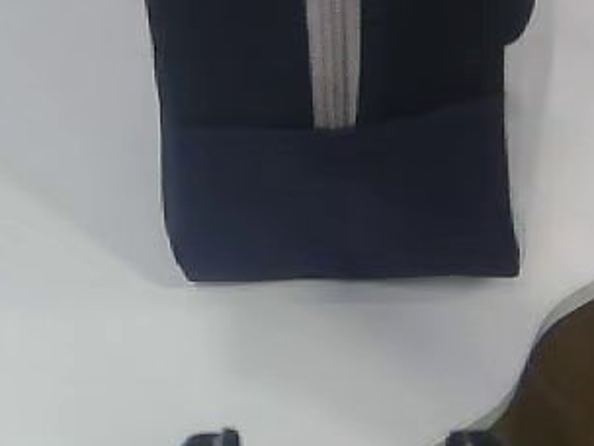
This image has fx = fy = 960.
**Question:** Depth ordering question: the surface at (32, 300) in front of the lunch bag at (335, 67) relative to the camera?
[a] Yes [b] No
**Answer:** b

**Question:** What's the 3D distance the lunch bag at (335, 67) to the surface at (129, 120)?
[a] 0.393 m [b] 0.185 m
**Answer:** b

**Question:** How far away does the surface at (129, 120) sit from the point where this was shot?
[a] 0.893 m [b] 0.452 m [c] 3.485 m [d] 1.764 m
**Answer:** b

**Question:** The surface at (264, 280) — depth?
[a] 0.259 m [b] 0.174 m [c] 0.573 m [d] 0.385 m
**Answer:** d

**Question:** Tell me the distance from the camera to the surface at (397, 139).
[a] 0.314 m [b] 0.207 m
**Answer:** a

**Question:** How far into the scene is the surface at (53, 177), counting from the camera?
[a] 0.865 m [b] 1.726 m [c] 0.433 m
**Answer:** c

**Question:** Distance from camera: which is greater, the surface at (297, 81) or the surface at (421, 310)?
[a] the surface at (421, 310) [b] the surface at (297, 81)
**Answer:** a

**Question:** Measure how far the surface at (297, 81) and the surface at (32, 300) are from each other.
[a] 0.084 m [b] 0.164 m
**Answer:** b

